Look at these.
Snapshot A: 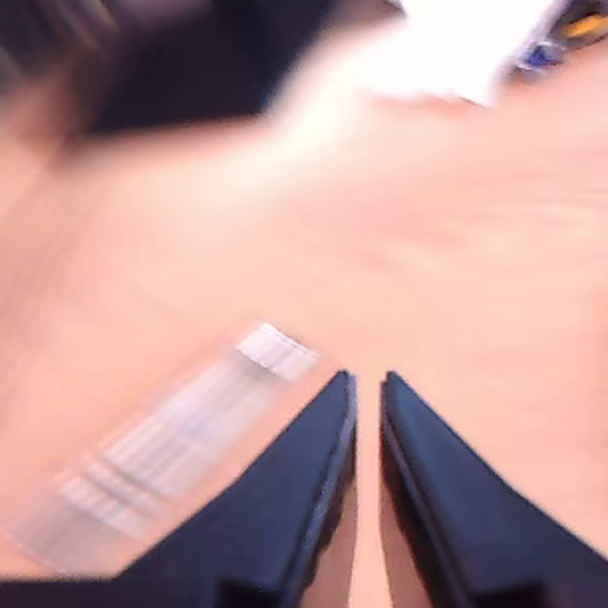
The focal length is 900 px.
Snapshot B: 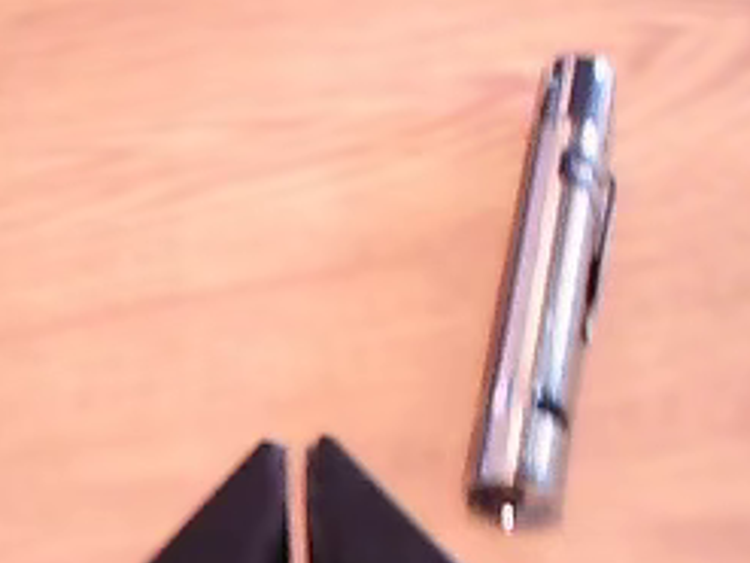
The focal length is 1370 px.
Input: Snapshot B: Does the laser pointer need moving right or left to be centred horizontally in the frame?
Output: Left.
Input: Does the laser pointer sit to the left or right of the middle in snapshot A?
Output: Left.
